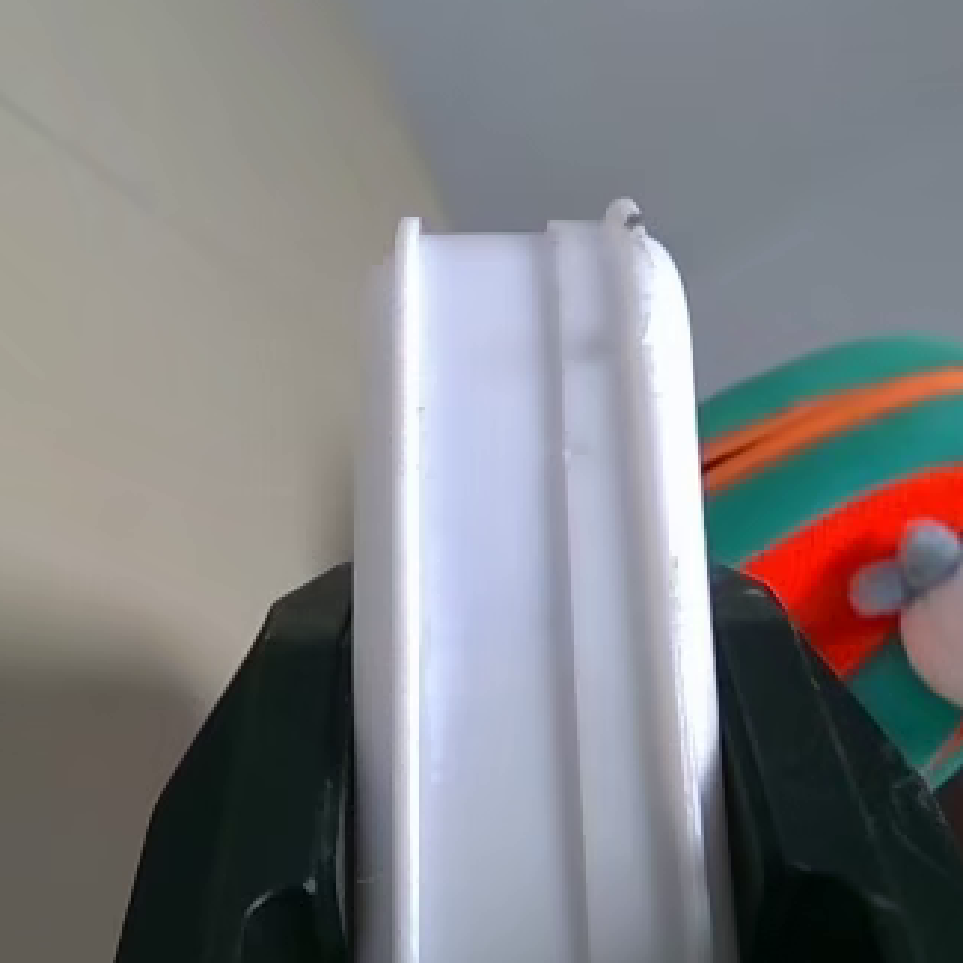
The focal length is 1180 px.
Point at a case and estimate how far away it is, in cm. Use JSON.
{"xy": [536, 670], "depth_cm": 9.1}
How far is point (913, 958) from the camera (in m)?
0.07
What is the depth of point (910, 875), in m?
0.08
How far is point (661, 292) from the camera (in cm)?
10.1
